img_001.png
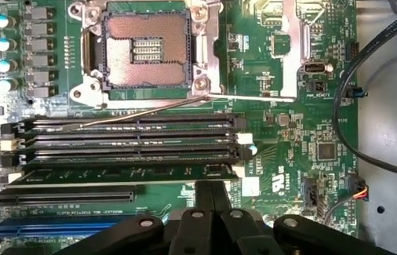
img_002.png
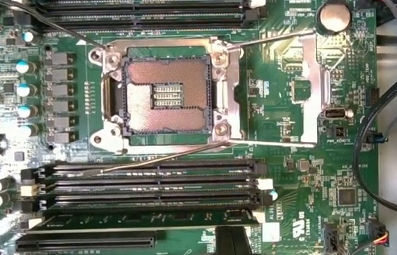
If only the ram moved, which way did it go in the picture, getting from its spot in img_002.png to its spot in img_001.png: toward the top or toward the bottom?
toward the top
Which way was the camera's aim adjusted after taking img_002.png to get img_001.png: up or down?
down
